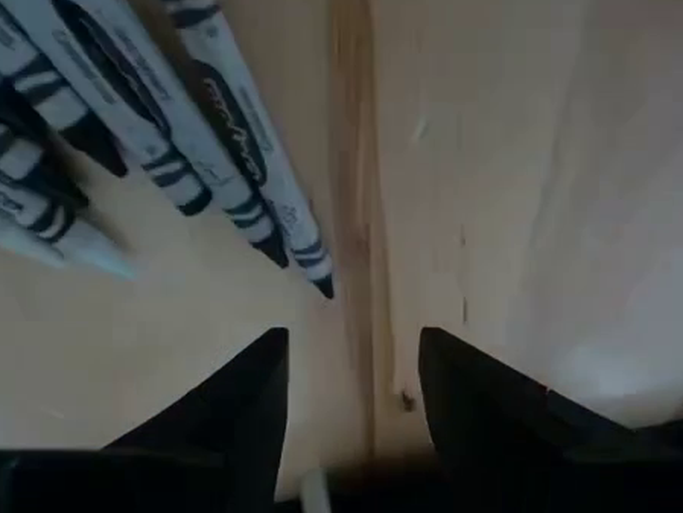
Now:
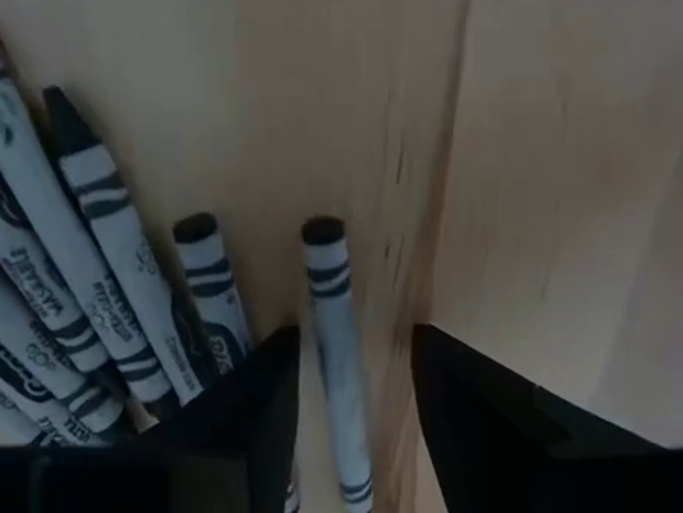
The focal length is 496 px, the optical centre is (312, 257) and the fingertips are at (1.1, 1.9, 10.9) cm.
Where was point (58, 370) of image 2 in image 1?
out of view
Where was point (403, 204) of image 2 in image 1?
out of view
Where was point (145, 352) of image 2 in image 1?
[39, 62]
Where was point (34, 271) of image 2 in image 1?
out of view
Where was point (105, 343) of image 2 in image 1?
out of view
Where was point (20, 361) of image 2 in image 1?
out of view
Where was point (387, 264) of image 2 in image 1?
out of view
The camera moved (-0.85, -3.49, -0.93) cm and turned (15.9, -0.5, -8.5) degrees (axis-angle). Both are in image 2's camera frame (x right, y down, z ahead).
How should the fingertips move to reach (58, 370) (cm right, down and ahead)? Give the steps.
In image 1: out of view, so can't triangulate
Depth by eye ≈ 10.0 cm
Right of the camera = (x − centre x) × depth / focal length = (58 − 312) × 10.0 / 496 = -5.1 cm
Down from the camera = (y − centre y) × depth / focal length = (370 − 257) × 10.0 / 496 = 2.3 cm
Offset = (right, down, depth) − fingertips = (-5.1, 2.3, 10.0) − (1.1, 1.9, 10.9) = (-6.2, 0.4, -0.9) cm
Between the fingers? no
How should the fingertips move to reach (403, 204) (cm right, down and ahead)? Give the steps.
In image 1: out of view, so can't triangulate
Depth by eye ≈ 9.7 cm
Right of the camera = (x − centre x) × depth / focal length = (403 − 312) × 9.7 / 496 = 1.8 cm
Down from the camera = (y − centre y) × depth / focal length = (204 − 257) × 9.7 / 496 = -1.0 cm
Offset = (right, down, depth) − fingertips = (1.8, -1.0, 9.7) − (1.1, 1.9, 10.9) = (0.7, -2.9, -1.2) cm
Between the fingers? no
